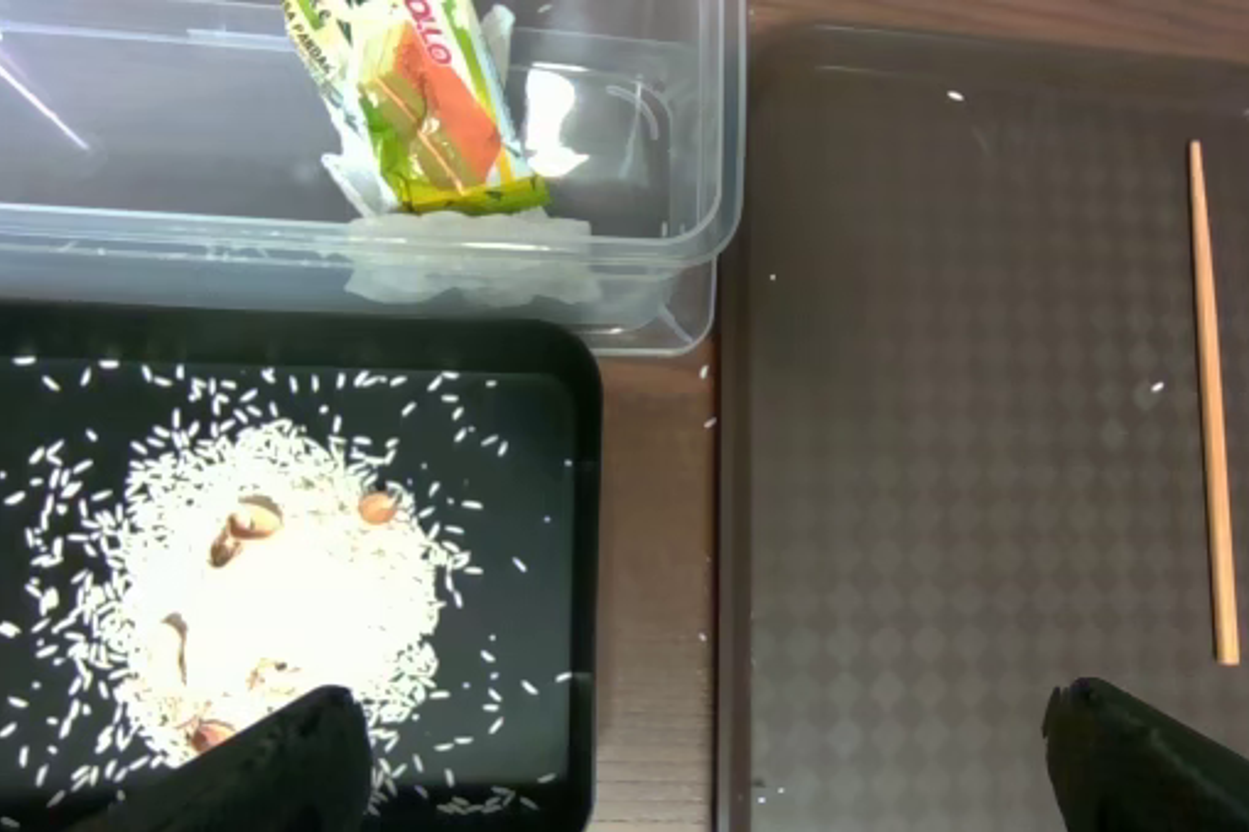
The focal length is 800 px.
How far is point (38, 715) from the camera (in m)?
0.276
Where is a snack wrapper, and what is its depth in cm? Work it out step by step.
Location: (393, 52)
Edge pixels: (340, 132), (494, 69)
Span in pixels = √((494 - 340)² + (132 - 69)²) = 166 px
True span ≈ 5.6 cm
Distance = focal length · true span / span in pixels = 800 · 5.6 / 166 = 27.0 cm
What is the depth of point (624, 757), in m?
0.302
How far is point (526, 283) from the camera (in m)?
0.267
